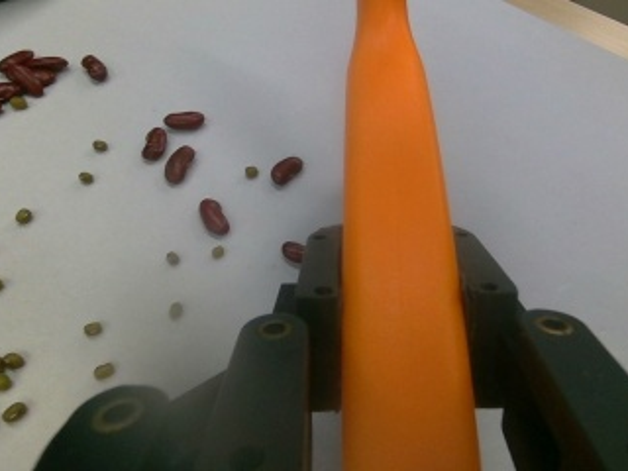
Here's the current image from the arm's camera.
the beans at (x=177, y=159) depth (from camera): 16.9 centimetres
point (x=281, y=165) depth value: 17.2 centimetres
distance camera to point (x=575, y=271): 16.2 centimetres
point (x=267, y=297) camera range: 14.4 centimetres
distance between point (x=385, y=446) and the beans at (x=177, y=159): 13.7 centimetres
